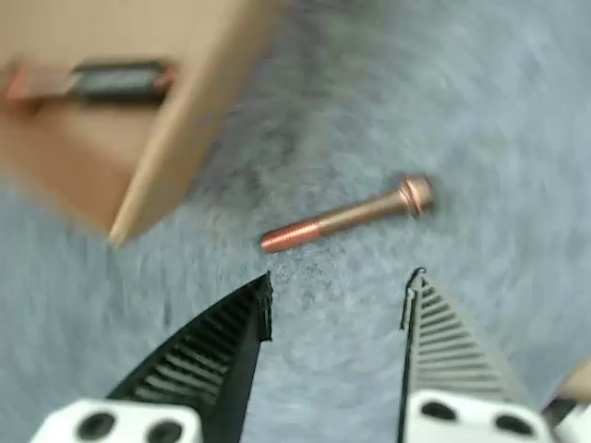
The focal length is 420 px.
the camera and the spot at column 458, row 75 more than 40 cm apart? no
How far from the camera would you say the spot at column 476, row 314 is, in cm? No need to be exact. 19 cm
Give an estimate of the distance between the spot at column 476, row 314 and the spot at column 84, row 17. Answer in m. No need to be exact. 0.21 m
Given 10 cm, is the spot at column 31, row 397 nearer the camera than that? no
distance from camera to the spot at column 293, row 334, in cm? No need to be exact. 21 cm
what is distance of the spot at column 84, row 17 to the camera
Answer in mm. 172 mm
